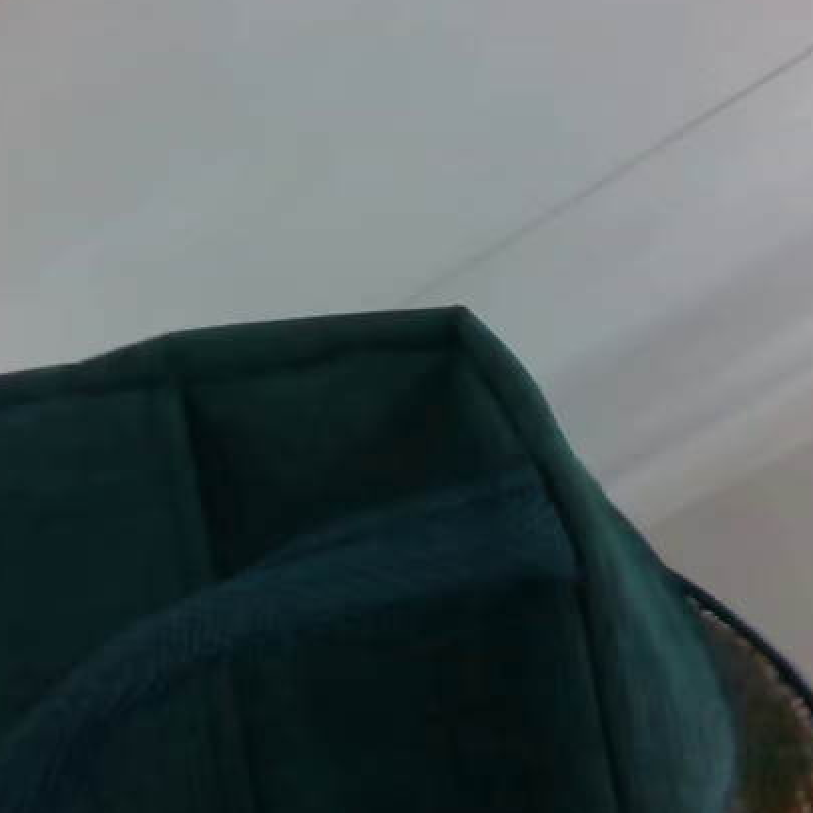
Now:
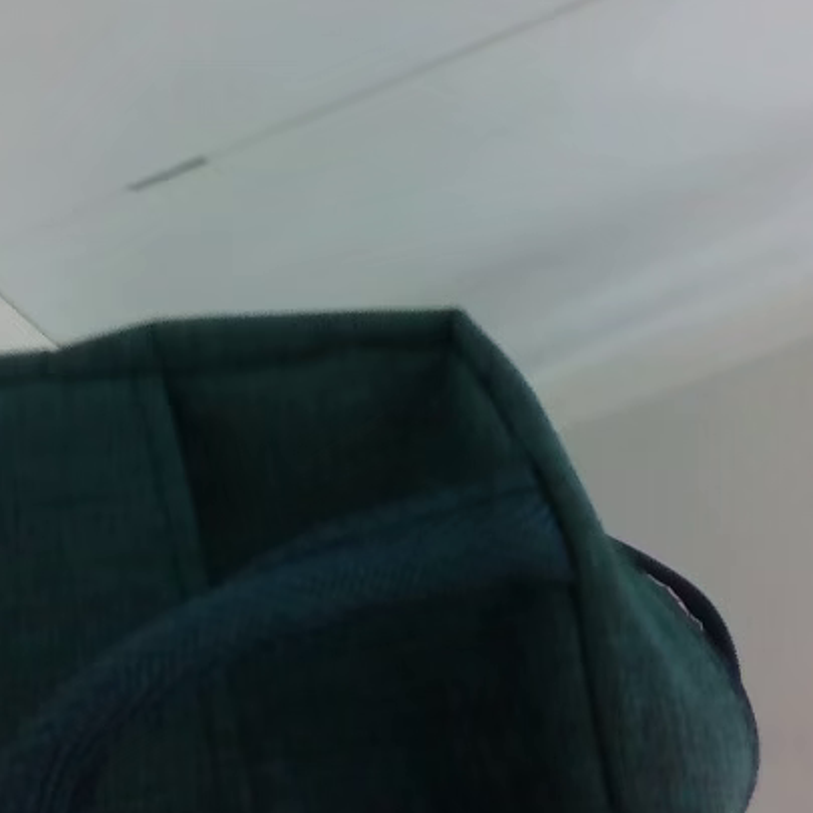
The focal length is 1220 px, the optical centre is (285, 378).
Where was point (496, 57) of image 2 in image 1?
[600, 195]
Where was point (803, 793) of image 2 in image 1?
out of view
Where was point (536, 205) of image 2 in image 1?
[681, 289]
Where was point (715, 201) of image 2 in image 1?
out of view
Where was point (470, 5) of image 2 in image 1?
[562, 167]
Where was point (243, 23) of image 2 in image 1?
[360, 235]
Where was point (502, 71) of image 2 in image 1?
[609, 203]
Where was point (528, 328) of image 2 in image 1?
[709, 384]
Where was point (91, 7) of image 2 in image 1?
[229, 259]
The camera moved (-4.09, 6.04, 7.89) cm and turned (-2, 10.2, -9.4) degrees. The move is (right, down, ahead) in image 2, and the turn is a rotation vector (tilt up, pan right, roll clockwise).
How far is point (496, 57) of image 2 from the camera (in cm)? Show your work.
Match in image 1: (600, 195)
Lens distortion: small
With the camera's turn undone = (600, 195) rotated by (2, -10.2, 9.4) degrees = (406, 193)
Disparity in y = 193 − 57 = 136 px
Pixels from centre = 193 − 378 = -185 px
Depth = (focal length × move down − pixels from centre × move ahead) ÷ disparity = (1220 × 6.04 − (-185) × 7.89) ÷ 136 = (7368.8 − (-1459.65)) ÷ 136 = 8828.45 ÷ 136 = 64.9 cm
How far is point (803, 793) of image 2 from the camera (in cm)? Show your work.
Match in image 1: out of view, so can't triangulate
Estimated depth ≈ 161.4 cm
